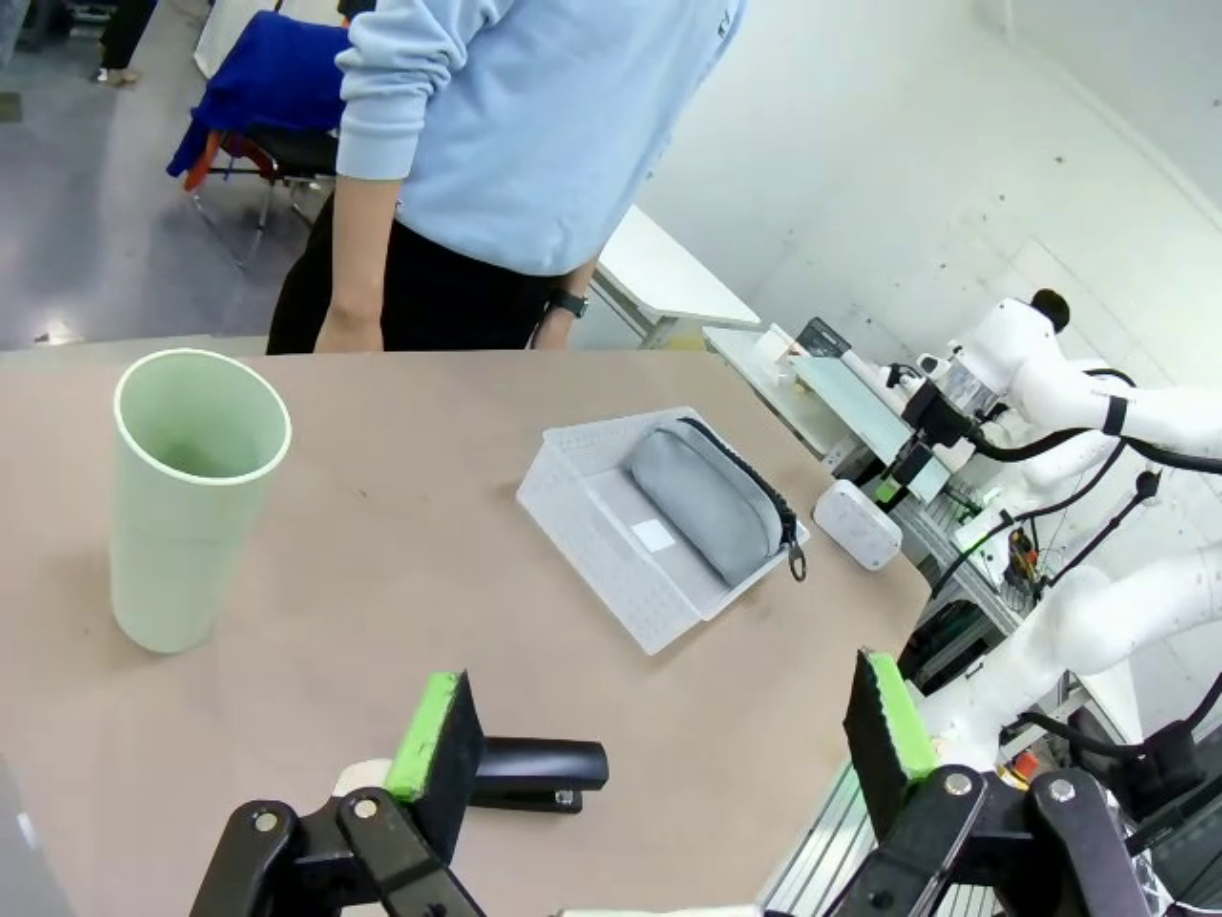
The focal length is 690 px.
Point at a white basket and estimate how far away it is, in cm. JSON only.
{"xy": [579, 491], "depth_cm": 58.0}
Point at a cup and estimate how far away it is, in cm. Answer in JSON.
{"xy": [201, 421], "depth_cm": 31.6}
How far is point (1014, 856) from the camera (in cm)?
8.2
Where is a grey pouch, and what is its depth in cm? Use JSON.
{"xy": [715, 497], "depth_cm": 72.2}
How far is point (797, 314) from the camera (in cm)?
321.2
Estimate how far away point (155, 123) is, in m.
2.31
